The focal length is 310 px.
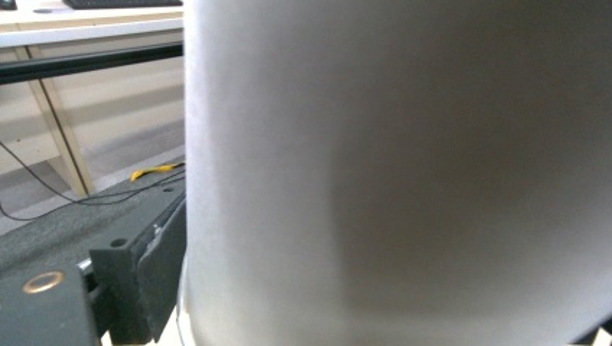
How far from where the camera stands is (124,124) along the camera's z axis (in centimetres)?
139.1

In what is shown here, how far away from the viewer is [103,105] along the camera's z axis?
1281 mm

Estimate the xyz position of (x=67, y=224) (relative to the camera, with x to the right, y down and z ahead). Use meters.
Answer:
(-0.961, 0.205, 1.246)

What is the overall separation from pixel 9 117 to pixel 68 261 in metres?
0.535

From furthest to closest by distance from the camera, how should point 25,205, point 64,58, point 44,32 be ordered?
point 25,205, point 44,32, point 64,58

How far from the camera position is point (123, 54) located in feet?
2.824

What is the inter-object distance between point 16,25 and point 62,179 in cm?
64.8

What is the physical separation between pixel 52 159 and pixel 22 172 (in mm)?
104

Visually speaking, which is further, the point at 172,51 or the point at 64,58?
the point at 172,51

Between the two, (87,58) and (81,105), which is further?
(81,105)

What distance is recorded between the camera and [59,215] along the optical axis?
1273 mm

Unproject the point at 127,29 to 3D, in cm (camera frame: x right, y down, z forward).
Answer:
(-65.7, -52.9, 114.2)

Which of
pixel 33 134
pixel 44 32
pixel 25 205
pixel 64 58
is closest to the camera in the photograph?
pixel 64 58

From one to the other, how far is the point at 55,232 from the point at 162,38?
875 millimetres

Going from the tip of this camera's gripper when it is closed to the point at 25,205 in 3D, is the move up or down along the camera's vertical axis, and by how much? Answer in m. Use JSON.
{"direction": "down", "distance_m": 0.122}

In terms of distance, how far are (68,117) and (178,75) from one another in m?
0.491

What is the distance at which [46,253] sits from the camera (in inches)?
44.84

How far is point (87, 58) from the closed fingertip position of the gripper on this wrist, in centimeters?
95.3

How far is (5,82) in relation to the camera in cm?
72.0

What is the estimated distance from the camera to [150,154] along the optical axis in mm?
1675

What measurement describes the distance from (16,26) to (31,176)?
56.8 cm

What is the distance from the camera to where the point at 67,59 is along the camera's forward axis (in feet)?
2.561

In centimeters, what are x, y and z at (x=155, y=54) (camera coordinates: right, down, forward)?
(-45.2, -35.6, 92.9)

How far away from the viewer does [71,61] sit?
78.5 cm

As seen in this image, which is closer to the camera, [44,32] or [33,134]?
[44,32]

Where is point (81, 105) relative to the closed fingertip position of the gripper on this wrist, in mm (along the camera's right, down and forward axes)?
(-890, -272, 1103)
